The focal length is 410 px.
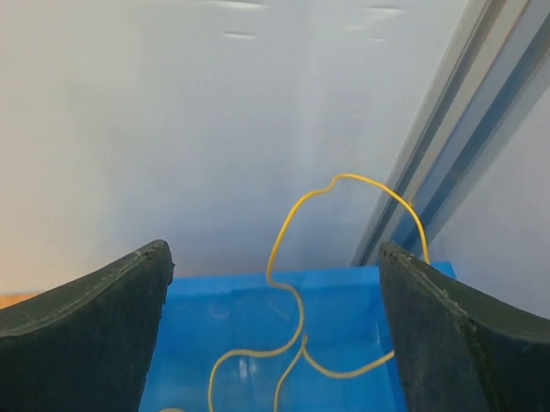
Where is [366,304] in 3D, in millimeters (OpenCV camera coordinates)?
(56, 60, 246)

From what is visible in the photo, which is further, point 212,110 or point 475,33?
point 212,110

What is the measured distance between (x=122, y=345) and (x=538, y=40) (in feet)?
0.56

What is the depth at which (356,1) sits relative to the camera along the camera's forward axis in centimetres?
14.9

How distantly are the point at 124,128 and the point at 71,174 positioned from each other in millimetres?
47

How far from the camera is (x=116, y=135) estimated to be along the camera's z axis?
0.641 feet

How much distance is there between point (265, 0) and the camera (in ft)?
0.48

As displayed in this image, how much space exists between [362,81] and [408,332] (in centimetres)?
11.5

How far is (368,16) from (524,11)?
54mm

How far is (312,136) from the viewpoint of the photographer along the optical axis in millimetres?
207

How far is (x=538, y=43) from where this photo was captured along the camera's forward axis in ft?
0.47

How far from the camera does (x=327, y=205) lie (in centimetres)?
26.0

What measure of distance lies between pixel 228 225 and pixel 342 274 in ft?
0.28

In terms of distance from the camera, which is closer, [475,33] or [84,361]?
[84,361]

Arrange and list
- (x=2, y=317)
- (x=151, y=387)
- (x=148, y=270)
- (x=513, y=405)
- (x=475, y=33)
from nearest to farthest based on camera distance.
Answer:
(x=513, y=405), (x=2, y=317), (x=148, y=270), (x=475, y=33), (x=151, y=387)

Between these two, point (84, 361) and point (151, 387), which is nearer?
point (84, 361)

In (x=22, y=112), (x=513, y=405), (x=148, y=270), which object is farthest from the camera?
(x=22, y=112)

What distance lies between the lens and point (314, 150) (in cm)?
21.6

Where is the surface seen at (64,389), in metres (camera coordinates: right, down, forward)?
(-0.041, 0.036, 0.080)

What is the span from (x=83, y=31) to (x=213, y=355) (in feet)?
0.75

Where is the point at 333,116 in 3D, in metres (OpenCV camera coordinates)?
(0.029, -0.044, 0.196)

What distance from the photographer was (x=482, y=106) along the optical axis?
16.9cm

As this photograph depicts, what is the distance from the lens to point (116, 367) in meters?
0.10
